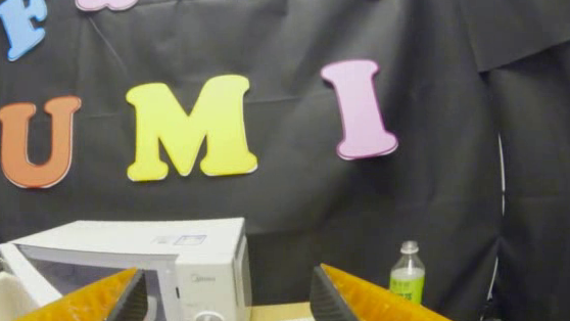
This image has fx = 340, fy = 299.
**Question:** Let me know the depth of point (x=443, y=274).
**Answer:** 79.8 centimetres

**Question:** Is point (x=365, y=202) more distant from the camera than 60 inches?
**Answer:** nope

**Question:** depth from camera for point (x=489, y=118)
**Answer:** 77.8 centimetres

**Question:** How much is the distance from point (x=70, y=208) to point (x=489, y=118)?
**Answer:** 121.0 centimetres

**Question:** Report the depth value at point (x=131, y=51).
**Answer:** 79.5 centimetres

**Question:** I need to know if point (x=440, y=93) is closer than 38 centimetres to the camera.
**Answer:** nope

